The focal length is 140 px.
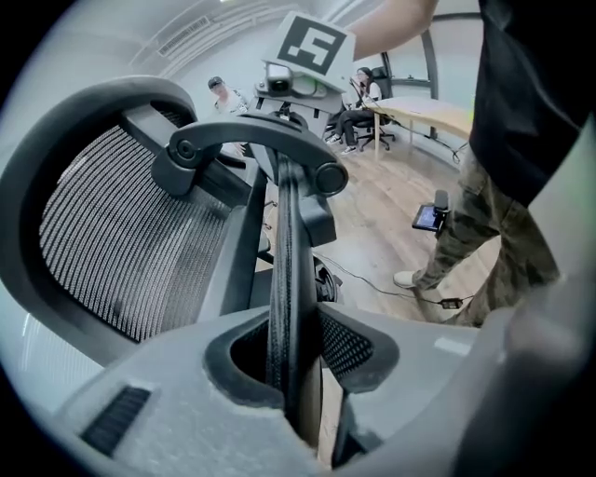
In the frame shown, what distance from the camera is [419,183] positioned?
1.14 meters

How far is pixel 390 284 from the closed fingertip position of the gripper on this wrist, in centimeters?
98.8

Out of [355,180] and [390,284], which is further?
[355,180]

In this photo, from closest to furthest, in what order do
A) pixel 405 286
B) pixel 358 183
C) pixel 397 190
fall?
pixel 405 286
pixel 397 190
pixel 358 183

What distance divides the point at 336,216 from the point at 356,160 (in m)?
1.05

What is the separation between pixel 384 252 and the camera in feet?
3.16

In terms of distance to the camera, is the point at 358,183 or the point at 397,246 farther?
the point at 358,183

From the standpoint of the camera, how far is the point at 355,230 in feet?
3.81

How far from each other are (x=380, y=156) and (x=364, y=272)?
65.05 inches

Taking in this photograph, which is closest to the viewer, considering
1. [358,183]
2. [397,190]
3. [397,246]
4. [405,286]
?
[405,286]

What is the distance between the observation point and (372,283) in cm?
88.2

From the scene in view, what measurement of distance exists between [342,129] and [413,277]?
213.7 centimetres

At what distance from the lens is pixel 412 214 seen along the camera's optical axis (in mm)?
1020

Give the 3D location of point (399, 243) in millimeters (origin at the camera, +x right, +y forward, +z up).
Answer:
(772, 947, -59)

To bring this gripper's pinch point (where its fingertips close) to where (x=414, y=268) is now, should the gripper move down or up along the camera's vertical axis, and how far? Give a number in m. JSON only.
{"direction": "down", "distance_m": 0.177}

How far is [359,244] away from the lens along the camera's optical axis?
107.4 cm

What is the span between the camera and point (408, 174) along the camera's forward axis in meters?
1.27

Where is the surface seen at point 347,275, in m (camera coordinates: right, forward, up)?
(0.363, 0.983, -0.290)

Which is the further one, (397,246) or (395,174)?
(395,174)

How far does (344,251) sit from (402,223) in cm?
55.9

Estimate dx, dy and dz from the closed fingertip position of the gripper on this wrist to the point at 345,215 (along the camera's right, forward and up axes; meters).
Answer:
(0.434, 1.182, 0.246)

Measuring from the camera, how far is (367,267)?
37.55 inches

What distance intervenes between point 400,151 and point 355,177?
2.904ft

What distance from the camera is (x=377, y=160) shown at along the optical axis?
1.58 m

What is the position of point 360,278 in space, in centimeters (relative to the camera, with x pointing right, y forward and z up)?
(44.5, 93.5, -30.1)

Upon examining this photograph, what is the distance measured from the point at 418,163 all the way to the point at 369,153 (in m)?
0.70
